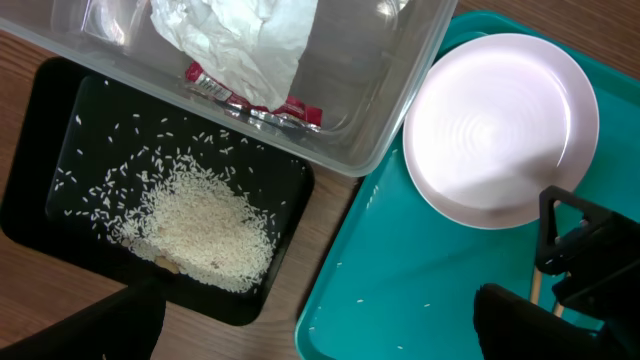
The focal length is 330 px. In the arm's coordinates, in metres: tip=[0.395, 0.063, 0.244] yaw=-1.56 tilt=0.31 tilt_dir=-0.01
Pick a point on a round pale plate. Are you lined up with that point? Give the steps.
Round pale plate: at (503, 124)
Where the gripper would land: (318, 179)
Error right in the picture ≈ 0.186 m
Error up in the picture ≈ 0.059 m
Picture right, in the arm's axes = (cos(yaw), sin(yaw)) = (cos(-1.56), sin(-1.56)) = (0.011, -1.000)
Picture up, in the arm's axes = (-sin(yaw), cos(yaw)) = (1.000, 0.011)
Move = error right * picture right + error up * picture up = 0.186 * (0.011, -1.000) + 0.059 * (1.000, 0.011) = (0.061, -0.185) m
Goal = tip + move = (0.395, 0.063) + (0.061, -0.185) = (0.456, -0.122) m
Length of the move = sqrt(0.061^2 + (-0.185)^2) = 0.195 m
Lined up (within 0.02 m)? 0.195 >= 0.02, so no
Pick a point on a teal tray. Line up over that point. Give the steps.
Teal tray: at (410, 264)
Where the gripper would land: (318, 179)
Error right in the picture ≈ 0.102 m
Error up in the picture ≈ -0.092 m
Picture right, in the arm's axes = (cos(yaw), sin(yaw)) = (cos(-1.56), sin(-1.56)) = (0.011, -1.000)
Picture up, in the arm's axes = (-sin(yaw), cos(yaw)) = (1.000, 0.011)
Move = error right * picture right + error up * picture up = 0.102 * (0.011, -1.000) + (-0.092) * (1.000, 0.011) = (-0.091, -0.103) m
Goal = tip + move = (0.395, 0.063) + (-0.091, -0.103) = (0.304, -0.040) m
Length of the move = sqrt((-0.091)^2 + (-0.103)^2) = 0.137 m
Lined up to begin with (within 0.02 m)? 0.137 >= 0.02, so no
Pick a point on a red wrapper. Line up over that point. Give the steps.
Red wrapper: at (294, 111)
Where the gripper would land: (318, 179)
Error right in the picture ≈ -0.022 m
Error up in the picture ≈ 0.066 m
Picture right, in the arm's axes = (cos(yaw), sin(yaw)) = (cos(-1.56), sin(-1.56)) = (0.011, -1.000)
Picture up, in the arm's axes = (-sin(yaw), cos(yaw)) = (1.000, 0.011)
Move = error right * picture right + error up * picture up = -0.022 * (0.011, -1.000) + 0.066 * (1.000, 0.011) = (0.066, 0.023) m
Goal = tip + move = (0.395, 0.063) + (0.066, 0.023) = (0.461, 0.086) m
Length of the move = sqrt(0.066^2 + 0.023^2) = 0.070 m
Lined up to begin with (within 0.02 m)? 0.070 >= 0.02, so no
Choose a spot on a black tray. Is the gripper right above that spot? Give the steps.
Black tray: at (34, 223)
Where the gripper would land: (318, 179)
Error right in the picture ≈ -0.300 m
Error up in the picture ≈ -0.051 m
Picture right, in the arm's axes = (cos(yaw), sin(yaw)) = (cos(-1.56), sin(-1.56)) = (0.011, -1.000)
Picture up, in the arm's axes = (-sin(yaw), cos(yaw)) = (1.000, 0.011)
Move = error right * picture right + error up * picture up = -0.300 * (0.011, -1.000) + (-0.051) * (1.000, 0.011) = (-0.054, 0.299) m
Goal = tip + move = (0.395, 0.063) + (-0.054, 0.299) = (0.341, 0.362) m
Length of the move = sqrt((-0.054)^2 + 0.299^2) = 0.304 m
Lined up (within 0.02 m)? 0.304 >= 0.02, so no
